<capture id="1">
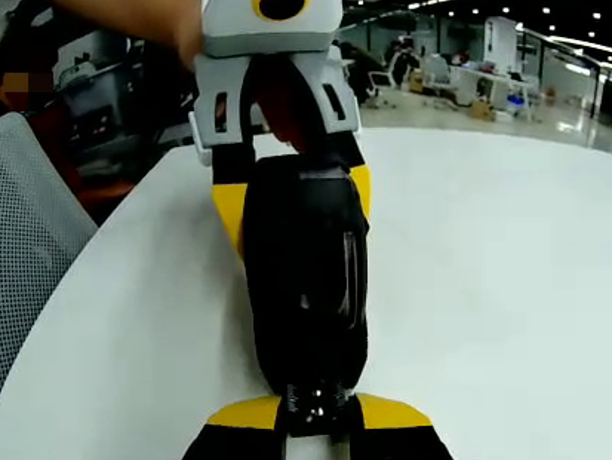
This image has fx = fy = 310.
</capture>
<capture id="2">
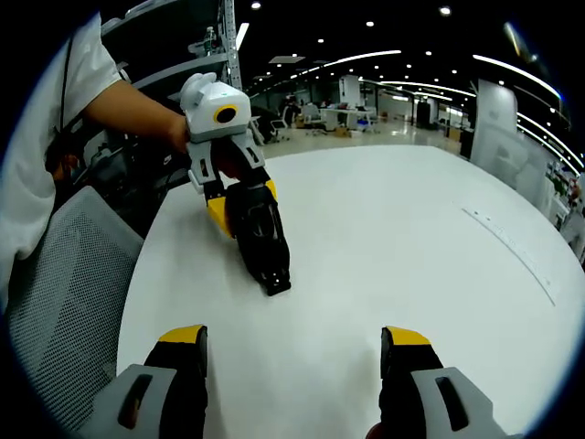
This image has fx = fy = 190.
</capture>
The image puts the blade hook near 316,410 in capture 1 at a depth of 11.0 cm.
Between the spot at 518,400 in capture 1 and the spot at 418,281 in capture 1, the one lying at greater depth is the spot at 418,281 in capture 1.
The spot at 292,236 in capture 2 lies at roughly 25.3 cm from the camera.
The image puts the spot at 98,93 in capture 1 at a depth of 100.5 cm.
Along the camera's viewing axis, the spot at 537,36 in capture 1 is 364.0 cm out.
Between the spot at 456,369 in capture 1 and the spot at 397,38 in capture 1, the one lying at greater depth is the spot at 397,38 in capture 1.
